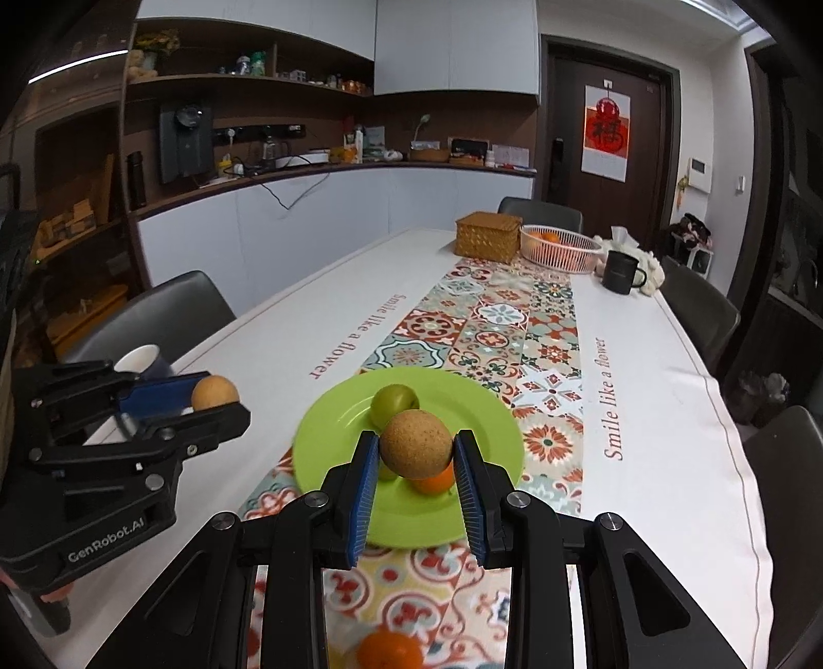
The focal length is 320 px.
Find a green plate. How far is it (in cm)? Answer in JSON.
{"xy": [407, 518], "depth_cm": 23.0}
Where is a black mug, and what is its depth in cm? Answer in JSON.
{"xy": [621, 265], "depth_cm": 64.7}
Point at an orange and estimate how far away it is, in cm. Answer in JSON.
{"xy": [438, 484], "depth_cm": 24.1}
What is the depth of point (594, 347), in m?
0.470
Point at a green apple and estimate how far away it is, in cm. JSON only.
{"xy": [395, 398], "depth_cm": 29.6}
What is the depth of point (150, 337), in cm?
40.4
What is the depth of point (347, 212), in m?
1.506
